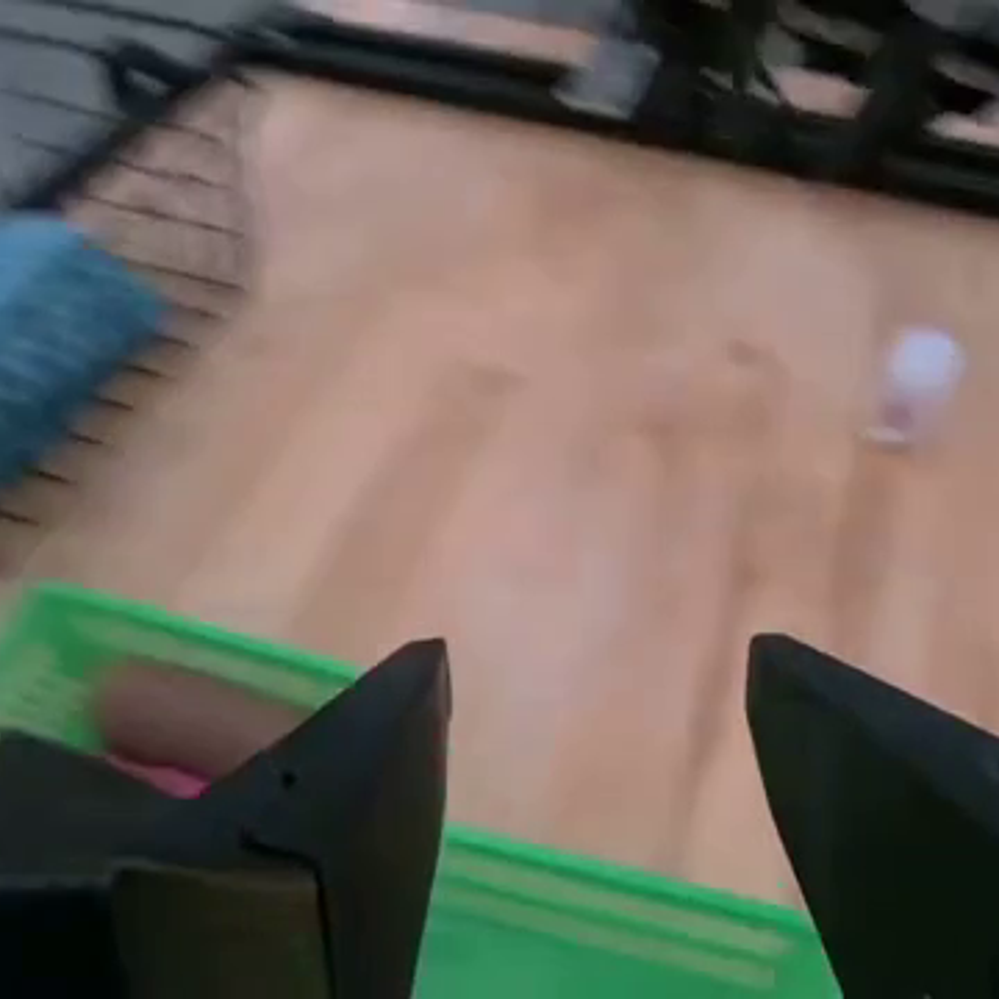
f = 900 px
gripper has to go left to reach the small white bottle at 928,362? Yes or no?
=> No
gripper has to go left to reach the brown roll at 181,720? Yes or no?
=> Yes
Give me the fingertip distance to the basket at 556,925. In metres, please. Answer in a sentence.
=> The straight-line distance between the gripper tips and the basket at 556,925 is 0.255m.
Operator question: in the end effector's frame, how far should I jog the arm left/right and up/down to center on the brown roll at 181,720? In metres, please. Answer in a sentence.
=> To center the brown roll at 181,720 on the tool axis, the gripper moves 0.134m left and 0.129m down.
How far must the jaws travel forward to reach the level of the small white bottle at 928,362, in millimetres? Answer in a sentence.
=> The along-axis distance from the fingertips to the small white bottle at 928,362 works out to 358mm.
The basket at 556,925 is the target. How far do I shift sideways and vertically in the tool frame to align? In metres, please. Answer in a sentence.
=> Aligning the claw with the basket at 556,925 in the gripper's own frame takes 0.003m right and 0.199m down.
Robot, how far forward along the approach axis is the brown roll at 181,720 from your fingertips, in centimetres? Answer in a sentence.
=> Moving straight along its axis, the tool tip reaches the level of the brown roll at 181,720 after 18.5cm.
